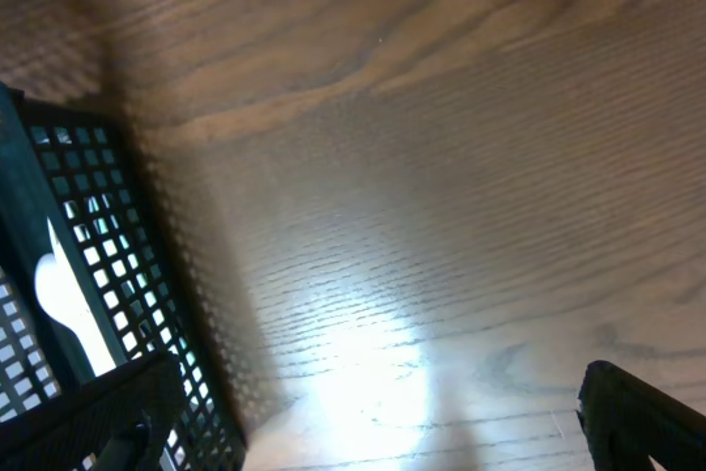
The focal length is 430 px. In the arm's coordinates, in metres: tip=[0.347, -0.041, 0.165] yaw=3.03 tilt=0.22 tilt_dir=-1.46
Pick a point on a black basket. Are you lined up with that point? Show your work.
Black basket: at (49, 170)
Where the gripper would land: (393, 229)
Offset right in the image: about -0.158 m
Offset up in the image: about 0.041 m
Image right, in the arm's axes = (cos(yaw), sin(yaw)) = (cos(3.03), sin(3.03)) = (-0.994, 0.111)
Image up, in the arm's axes = (-sin(yaw), cos(yaw)) = (-0.111, -0.994)
Move = offset right * image right + offset up * image up = -0.158 * (-0.994, 0.111) + 0.041 * (-0.111, -0.994) = (0.153, -0.058) m
Goal = tip + move = (0.347, -0.041) + (0.153, -0.058) = (0.500, -0.099) m
Length of the move = sqrt(0.153^2 + (-0.058)^2) = 0.164 m
Lined up (within 0.02 m)? 0.164 >= 0.02, so no
